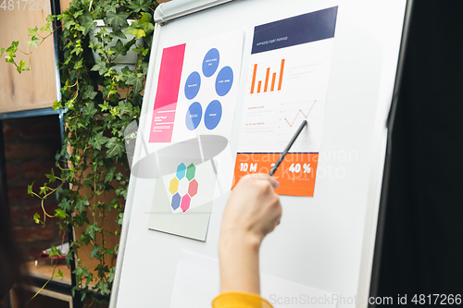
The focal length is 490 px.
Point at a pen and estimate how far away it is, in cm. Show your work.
Position in the image: (288, 148)
Endpoints: (269, 175), (306, 120)
Span in the image = √((306 − 269)² + (175 − 120)²) = 66 px
Actual span ≈ 8.4 cm
Depth = focal length × actual span ÷ span in the image = 490 × 8.4 ÷ 66 = 62.4 cm
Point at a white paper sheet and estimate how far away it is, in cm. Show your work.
Position in the image: (207, 286)
Endpoints: (176, 278), (335, 299)
Span in the image = √((335 − 176)² + (299 − 278)²) = 160 px
Actual span ≈ 22.3 cm
Depth = focal length × actual span ÷ span in the image = 490 × 22.3 ÷ 160 = 68.3 cm
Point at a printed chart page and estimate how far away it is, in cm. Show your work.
Position in the image: (192, 130)
Endpoints: (175, 234), (208, 38)
Span in the image = √((208 − 175)² + (234 − 38)²) = 199 px
Actual span ≈ 31.4 cm
Depth = focal length × actual span ÷ span in the image = 490 × 31.4 ÷ 199 = 77.3 cm
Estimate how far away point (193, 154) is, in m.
0.763
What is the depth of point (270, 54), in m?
0.692
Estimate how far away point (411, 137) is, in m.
0.578
